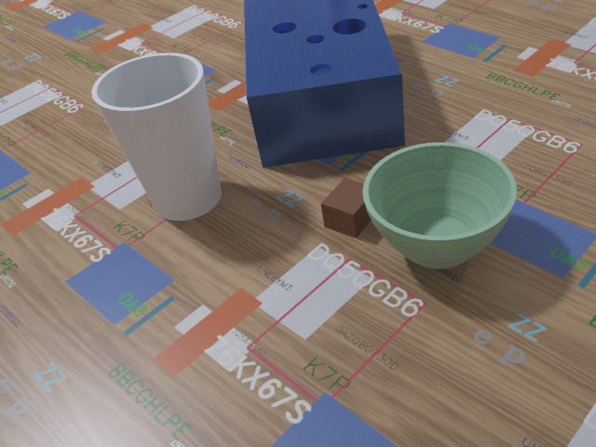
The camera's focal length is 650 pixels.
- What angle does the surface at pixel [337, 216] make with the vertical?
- 0°
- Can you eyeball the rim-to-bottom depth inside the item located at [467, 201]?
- 0.04 meters
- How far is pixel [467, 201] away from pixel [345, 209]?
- 0.08 meters
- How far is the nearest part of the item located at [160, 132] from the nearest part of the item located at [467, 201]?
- 0.11 meters
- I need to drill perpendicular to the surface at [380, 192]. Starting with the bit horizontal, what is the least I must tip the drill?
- 20°
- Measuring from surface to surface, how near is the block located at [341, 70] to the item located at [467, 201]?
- 0.06 meters
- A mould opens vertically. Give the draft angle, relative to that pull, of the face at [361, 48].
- 90°
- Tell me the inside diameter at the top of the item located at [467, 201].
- 0.08 meters
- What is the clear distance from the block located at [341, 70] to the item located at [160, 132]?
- 0.03 meters
